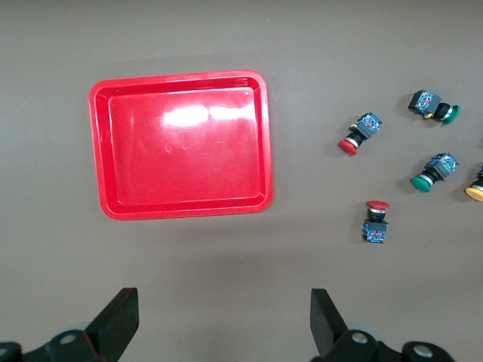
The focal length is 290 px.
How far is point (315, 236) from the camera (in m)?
0.59
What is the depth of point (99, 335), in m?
0.11
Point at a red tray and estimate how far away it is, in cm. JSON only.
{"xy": [182, 141], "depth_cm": 56.9}
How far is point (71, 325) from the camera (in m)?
0.61
